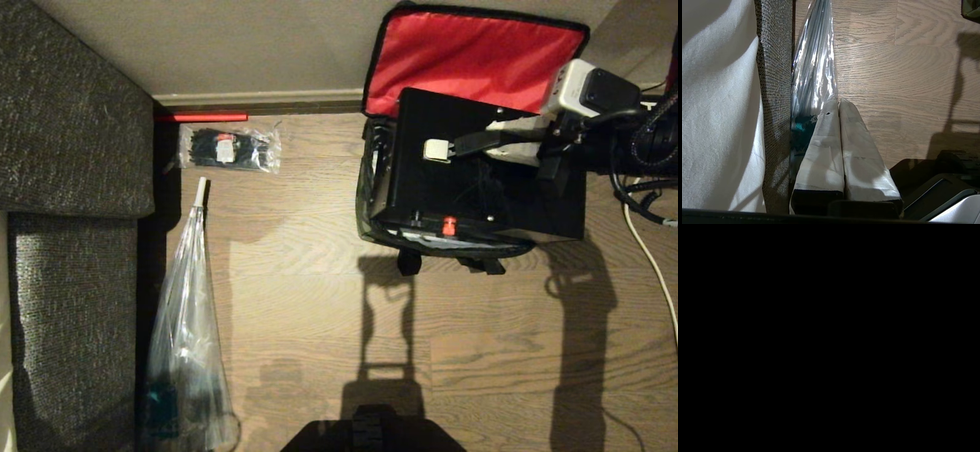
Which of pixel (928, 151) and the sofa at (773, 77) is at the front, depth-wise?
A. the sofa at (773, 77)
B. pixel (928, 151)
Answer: A.
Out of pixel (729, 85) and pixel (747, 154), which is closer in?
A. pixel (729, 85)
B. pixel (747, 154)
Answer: A.
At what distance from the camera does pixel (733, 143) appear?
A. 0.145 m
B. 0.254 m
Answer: A.
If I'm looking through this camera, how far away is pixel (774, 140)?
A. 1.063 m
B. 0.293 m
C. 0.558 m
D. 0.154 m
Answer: B.
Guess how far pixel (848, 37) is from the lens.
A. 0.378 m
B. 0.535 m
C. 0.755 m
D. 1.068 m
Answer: B.
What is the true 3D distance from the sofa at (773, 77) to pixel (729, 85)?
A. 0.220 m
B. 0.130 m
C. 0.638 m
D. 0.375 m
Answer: B.
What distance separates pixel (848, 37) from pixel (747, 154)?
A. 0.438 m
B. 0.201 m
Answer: A.
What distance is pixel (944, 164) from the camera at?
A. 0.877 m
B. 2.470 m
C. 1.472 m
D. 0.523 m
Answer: D.
